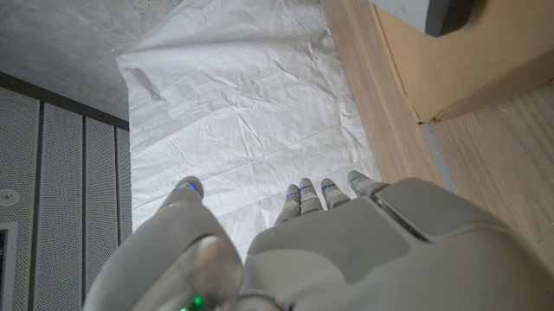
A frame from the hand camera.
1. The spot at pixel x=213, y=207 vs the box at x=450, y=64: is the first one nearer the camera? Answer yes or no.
no
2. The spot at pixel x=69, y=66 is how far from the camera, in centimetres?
101.4cm
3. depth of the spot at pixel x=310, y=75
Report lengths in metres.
0.591m
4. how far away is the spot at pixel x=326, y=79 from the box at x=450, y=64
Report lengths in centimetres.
50.6cm
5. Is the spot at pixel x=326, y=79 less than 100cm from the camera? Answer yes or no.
yes
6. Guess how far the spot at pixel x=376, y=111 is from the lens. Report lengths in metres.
0.414m
